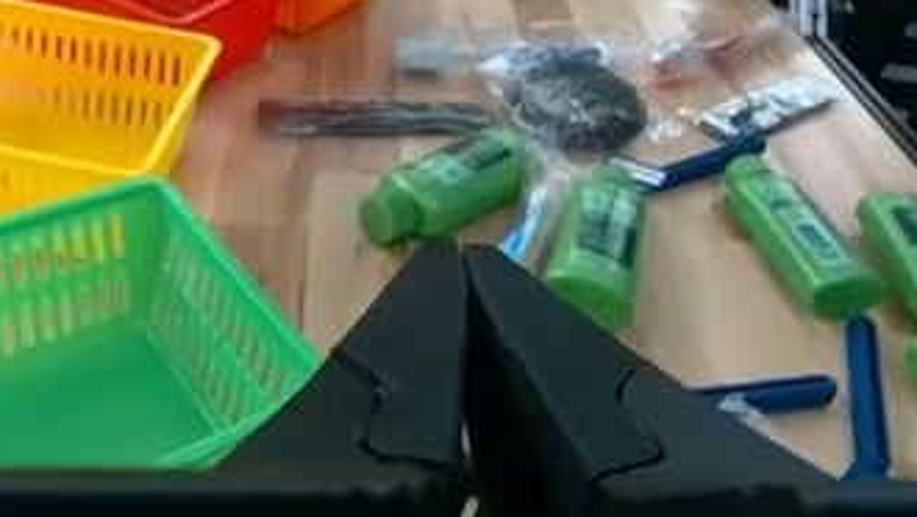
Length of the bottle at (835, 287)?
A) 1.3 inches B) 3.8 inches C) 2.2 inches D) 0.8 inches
B)

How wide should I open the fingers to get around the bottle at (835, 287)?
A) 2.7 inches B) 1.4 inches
B)

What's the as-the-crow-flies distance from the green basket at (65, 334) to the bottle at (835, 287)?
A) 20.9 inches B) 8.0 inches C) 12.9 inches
C)

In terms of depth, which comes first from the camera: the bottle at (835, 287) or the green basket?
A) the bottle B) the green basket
B)

